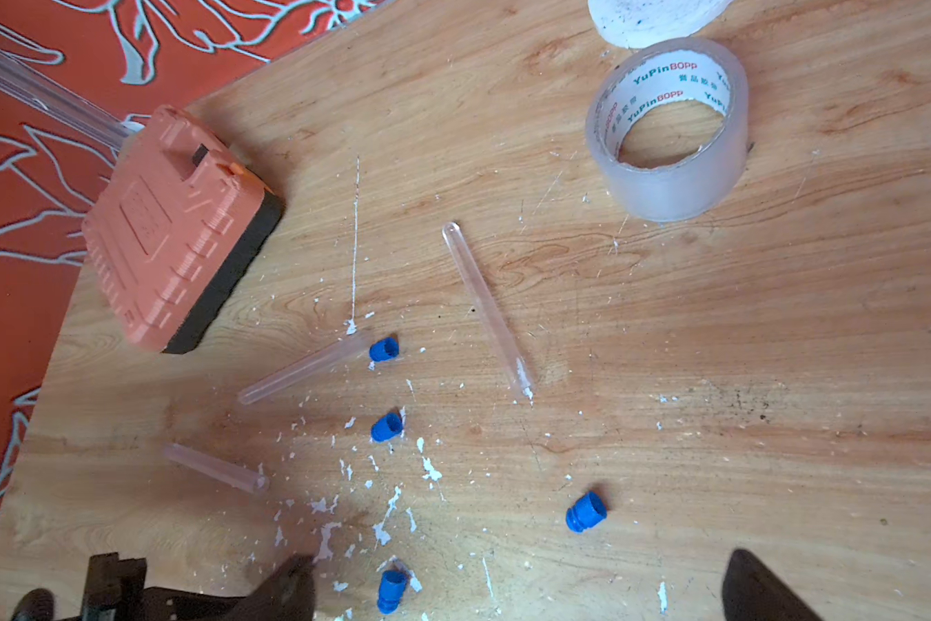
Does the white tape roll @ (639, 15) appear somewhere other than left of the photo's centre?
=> yes
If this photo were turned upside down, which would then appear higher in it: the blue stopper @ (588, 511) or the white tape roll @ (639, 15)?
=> the blue stopper
